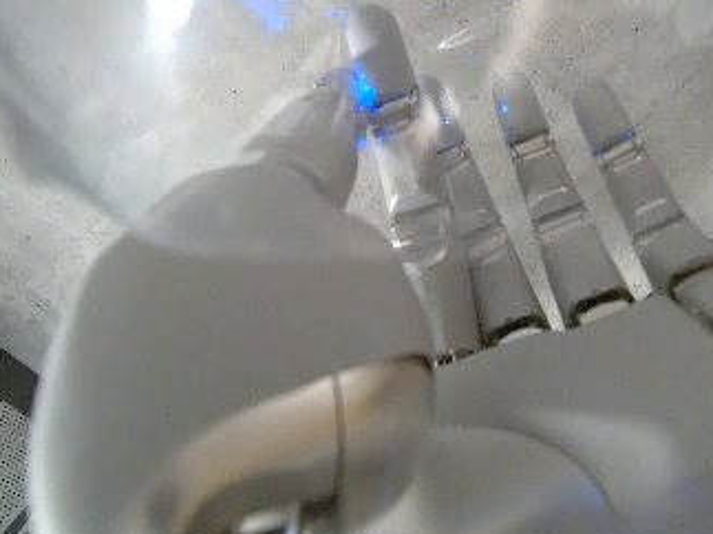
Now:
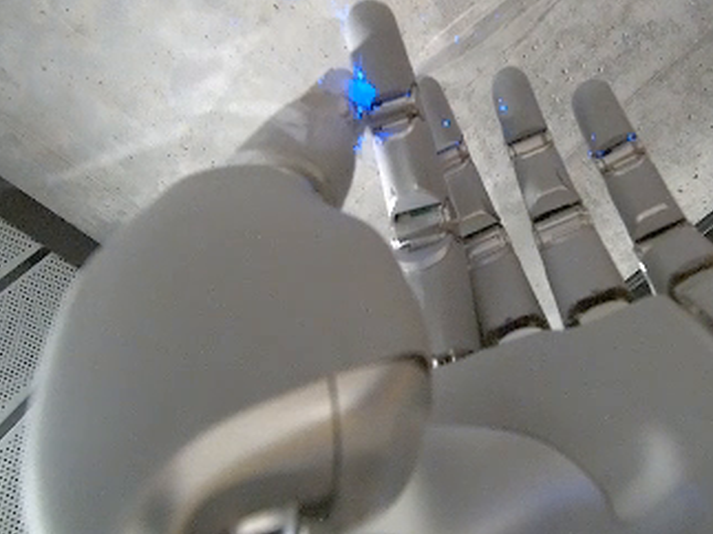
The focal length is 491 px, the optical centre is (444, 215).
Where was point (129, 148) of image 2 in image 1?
[27, 228]
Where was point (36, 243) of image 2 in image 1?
out of view
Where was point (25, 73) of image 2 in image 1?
out of view
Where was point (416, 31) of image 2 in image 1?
hidden
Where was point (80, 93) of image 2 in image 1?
out of view
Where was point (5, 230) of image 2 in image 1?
out of view
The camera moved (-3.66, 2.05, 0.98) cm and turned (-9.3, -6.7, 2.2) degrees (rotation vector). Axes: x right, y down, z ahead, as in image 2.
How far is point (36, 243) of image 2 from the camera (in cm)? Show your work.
Match in image 1: out of view, so can't triangulate
Depth by eye ≈ 111.2 cm
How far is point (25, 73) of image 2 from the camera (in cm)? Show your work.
Match in image 1: out of view, so can't triangulate
Depth by eye ≈ 100.3 cm
